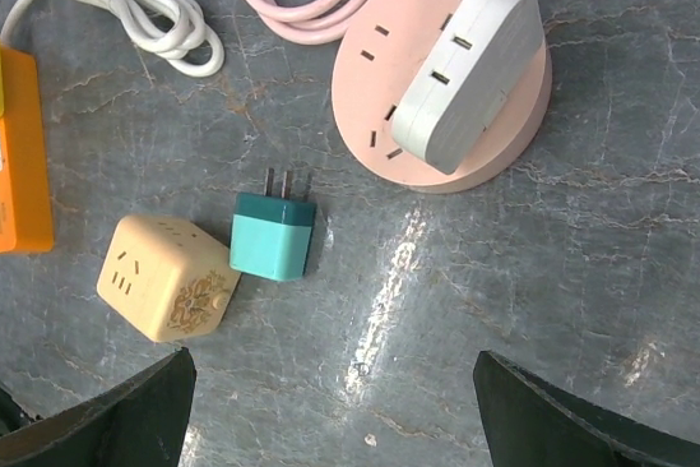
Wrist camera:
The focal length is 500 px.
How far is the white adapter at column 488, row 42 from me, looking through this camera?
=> 0.162 meters
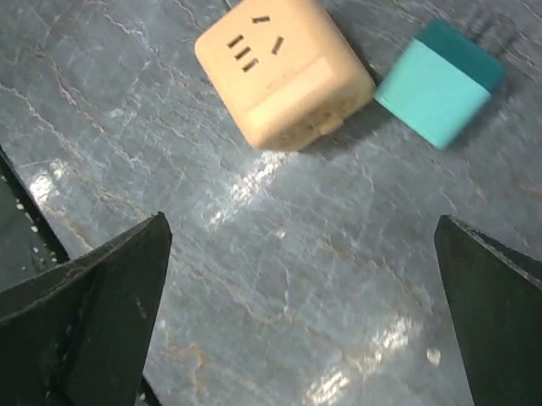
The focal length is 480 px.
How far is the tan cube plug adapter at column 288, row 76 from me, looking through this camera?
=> 0.193 meters
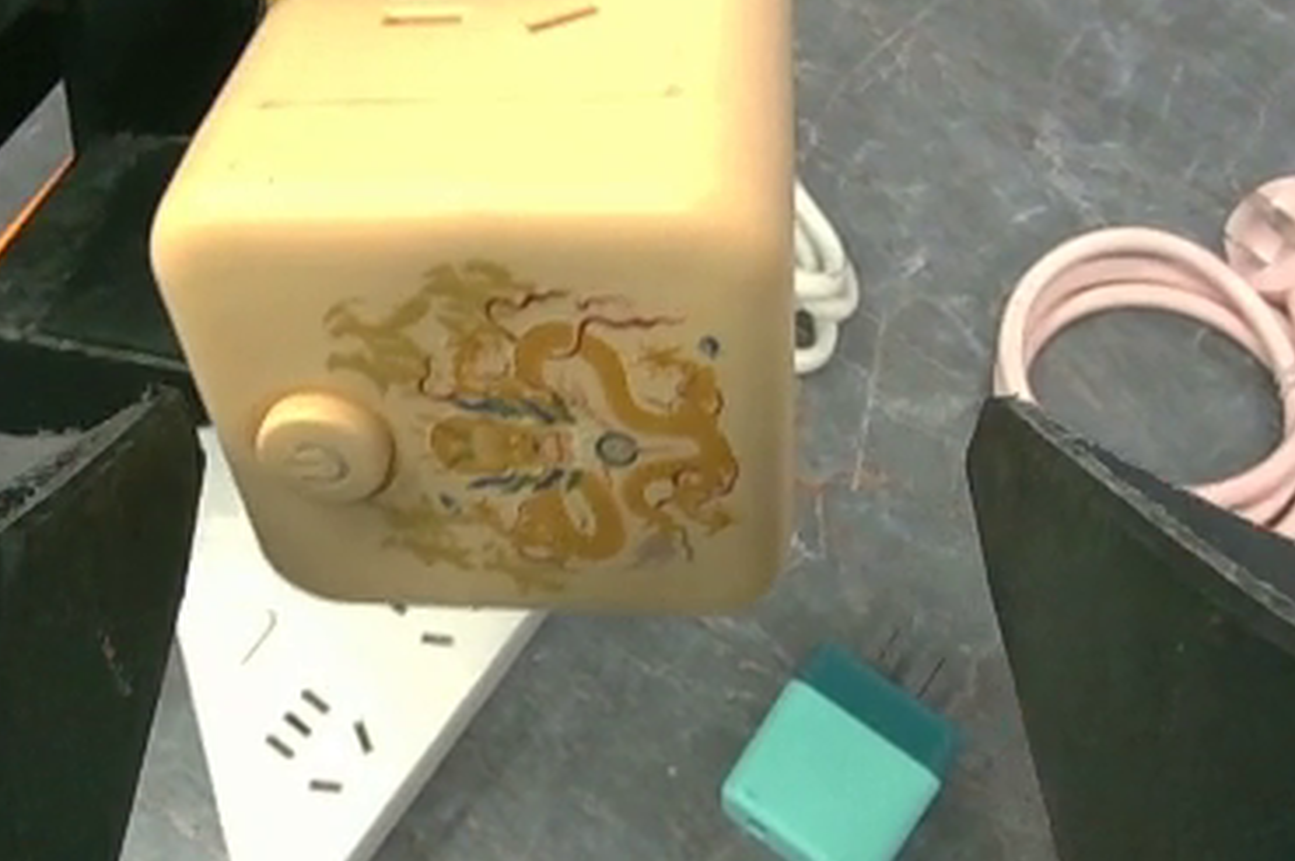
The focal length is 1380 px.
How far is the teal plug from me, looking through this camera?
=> 0.317 meters
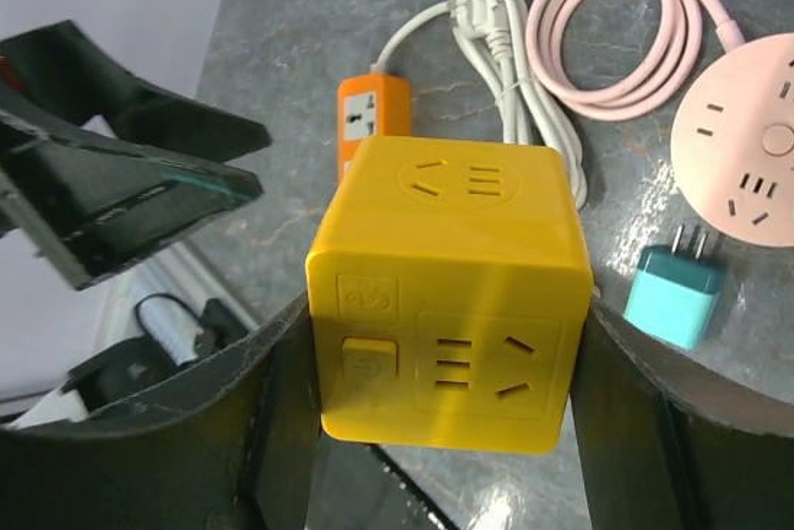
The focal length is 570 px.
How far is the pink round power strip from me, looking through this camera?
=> 0.270 meters
